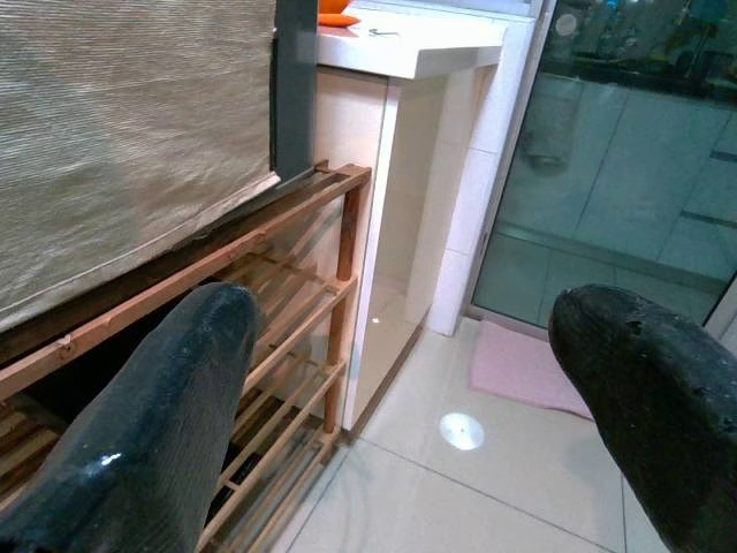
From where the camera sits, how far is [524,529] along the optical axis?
0.881 metres

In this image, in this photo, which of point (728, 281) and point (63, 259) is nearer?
point (63, 259)

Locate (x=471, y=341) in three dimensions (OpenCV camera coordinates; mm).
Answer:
(288, 194, 1289)

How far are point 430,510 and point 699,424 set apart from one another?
0.942m

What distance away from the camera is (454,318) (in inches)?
49.54

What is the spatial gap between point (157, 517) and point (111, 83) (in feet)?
0.967

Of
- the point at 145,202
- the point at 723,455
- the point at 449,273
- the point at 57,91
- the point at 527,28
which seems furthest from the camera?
the point at 449,273

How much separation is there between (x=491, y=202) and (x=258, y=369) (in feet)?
2.546

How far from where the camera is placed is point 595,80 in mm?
1073

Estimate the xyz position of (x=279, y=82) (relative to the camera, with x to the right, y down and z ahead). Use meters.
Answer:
(-0.085, -0.182, 0.446)

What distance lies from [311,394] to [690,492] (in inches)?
31.20

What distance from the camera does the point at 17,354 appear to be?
279 millimetres

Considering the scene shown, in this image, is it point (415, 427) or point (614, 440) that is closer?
point (614, 440)

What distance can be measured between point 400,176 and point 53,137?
525 millimetres

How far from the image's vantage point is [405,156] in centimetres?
71.7

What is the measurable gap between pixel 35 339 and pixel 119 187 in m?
0.109

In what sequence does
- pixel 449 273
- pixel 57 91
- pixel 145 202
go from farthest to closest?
pixel 449 273
pixel 145 202
pixel 57 91

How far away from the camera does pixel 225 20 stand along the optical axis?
35.2 centimetres

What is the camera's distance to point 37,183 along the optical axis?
25.7cm

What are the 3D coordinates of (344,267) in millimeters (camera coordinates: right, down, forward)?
(-37, -6, 746)

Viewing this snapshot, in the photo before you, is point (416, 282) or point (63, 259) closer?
point (63, 259)

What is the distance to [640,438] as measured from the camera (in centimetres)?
7.5

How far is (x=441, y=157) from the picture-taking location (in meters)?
0.908
